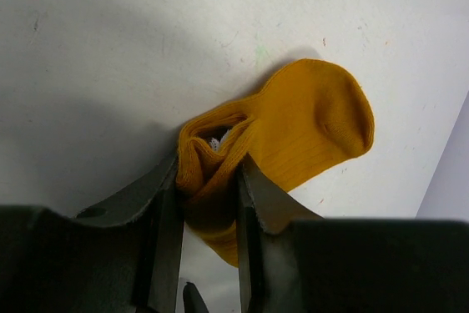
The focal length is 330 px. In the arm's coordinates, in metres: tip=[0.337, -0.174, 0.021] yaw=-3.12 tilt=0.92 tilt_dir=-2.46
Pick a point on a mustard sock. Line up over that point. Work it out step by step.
Mustard sock: pixel (308, 121)
Where the gripper would land: (211, 153)
Gap right in the picture ≈ 0.077 m
Gap up in the picture ≈ -0.006 m (measured in the arm's xy plane; from this camera angle, the point appears above the landing spot)
Picture right, in the arm's axes = (cos(yaw), sin(yaw)) = (cos(-3.12), sin(-3.12)) = (-1.000, -0.022)
Picture up, in the arm's axes = (-sin(yaw), cos(yaw)) = (0.022, -1.000)
Move = gap right × picture right + gap up × picture up = 0.077 × (-1.000, -0.022) + (-0.006) × (0.022, -1.000) = (-0.077, 0.004) m
Target = tip + move = (0.337, -0.174) + (-0.077, 0.004) = (0.260, -0.170) m
Length of the move = √((-0.077)² + 0.004²) = 0.077 m
Lined up before the move (within 0.02 m)? 0.077 ≥ 0.02, so no
